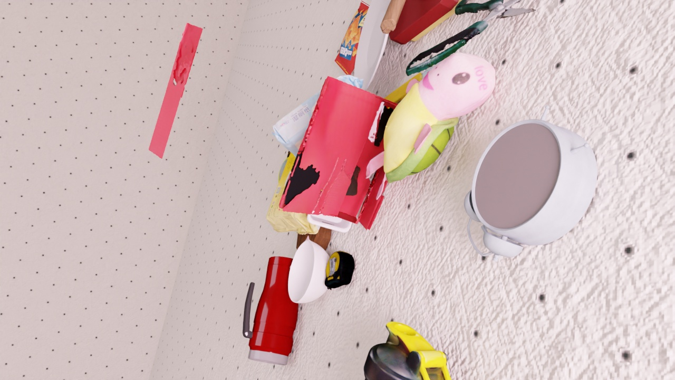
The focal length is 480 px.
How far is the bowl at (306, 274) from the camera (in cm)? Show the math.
Opposite edges: (307, 237), (304, 303)
Real size across the view ≈ 12.2 cm
Apparent size = √((307 − 304)² + (303 − 237)²) = 66 px
Distance = focal length × real size / apparent size = 480 × 12.2 / 66 = 88.7 cm
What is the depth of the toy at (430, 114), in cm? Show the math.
Opposite edges: (490, 63), (381, 192)
Real size across the view ≈ 23.1 cm
Apparent size = √((490 − 381)² + (192 − 63)²) = 169 px
Distance = focal length × real size / apparent size = 480 × 23.1 / 169 = 65.6 cm
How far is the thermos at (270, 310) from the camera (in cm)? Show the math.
Opposite edges: (277, 256), (264, 362)
Real size across the view ≈ 21.1 cm
Apparent size = √((277 − 264)² + (362 − 256)²) = 107 px
Distance = focal length × real size / apparent size = 480 × 21.1 / 107 = 94.7 cm
